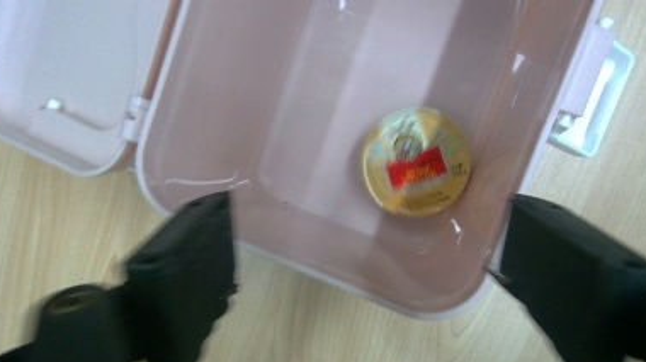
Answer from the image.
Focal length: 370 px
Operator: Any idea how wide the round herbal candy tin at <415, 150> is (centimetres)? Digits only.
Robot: 7.1
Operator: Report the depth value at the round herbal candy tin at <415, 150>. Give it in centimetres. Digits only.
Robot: 25.2
